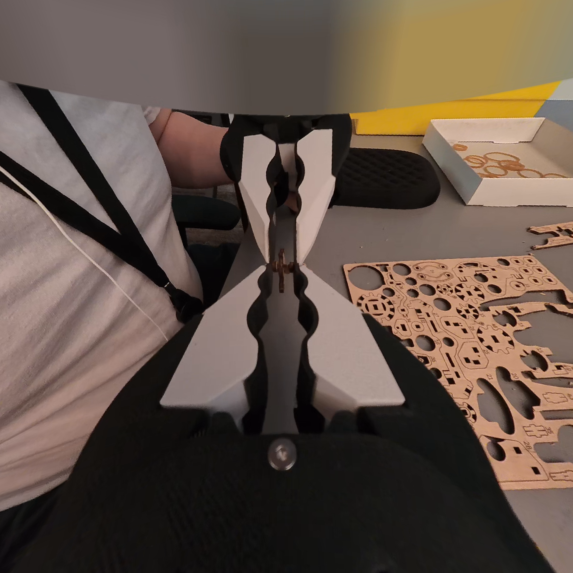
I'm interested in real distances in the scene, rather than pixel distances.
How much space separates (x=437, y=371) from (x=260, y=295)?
0.14m

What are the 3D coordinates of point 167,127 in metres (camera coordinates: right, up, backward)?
(-0.157, 0.210, -0.318)

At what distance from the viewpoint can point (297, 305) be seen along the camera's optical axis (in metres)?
0.20

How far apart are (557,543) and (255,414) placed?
6.24 inches

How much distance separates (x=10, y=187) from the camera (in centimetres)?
12.4

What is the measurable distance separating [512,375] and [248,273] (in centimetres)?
21.1

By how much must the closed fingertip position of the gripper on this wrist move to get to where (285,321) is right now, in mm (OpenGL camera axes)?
(1, -42, -42)

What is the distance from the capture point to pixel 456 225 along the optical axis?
26.4cm

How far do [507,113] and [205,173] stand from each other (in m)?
0.47

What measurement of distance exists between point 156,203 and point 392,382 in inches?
9.91

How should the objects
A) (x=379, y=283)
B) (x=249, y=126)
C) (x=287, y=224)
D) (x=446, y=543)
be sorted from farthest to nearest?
(x=287, y=224) > (x=379, y=283) > (x=249, y=126) > (x=446, y=543)

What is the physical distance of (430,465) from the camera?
0.05 meters

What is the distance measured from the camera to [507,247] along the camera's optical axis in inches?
9.42

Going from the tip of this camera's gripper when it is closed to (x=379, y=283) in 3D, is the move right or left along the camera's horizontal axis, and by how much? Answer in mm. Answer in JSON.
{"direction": "right", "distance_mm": 86}

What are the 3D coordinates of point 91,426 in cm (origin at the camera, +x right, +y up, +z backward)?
(-16.1, -11.5, -19.8)

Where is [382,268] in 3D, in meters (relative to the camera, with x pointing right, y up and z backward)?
(0.091, 0.017, -0.228)

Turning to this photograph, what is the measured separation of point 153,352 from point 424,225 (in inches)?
12.26

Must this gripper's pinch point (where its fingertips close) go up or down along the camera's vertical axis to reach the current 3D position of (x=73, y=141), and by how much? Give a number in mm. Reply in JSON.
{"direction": "up", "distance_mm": 79}

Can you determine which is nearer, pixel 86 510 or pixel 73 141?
pixel 86 510

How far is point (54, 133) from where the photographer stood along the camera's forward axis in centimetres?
14.4

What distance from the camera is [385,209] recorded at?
0.944 ft

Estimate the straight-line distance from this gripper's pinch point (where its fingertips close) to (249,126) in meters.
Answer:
0.12

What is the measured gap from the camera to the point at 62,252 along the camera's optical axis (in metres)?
0.15

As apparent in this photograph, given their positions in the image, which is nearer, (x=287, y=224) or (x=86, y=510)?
(x=86, y=510)

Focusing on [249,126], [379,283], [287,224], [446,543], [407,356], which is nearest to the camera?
[446,543]

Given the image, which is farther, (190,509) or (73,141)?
(73,141)

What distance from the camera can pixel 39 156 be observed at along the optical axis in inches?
5.48
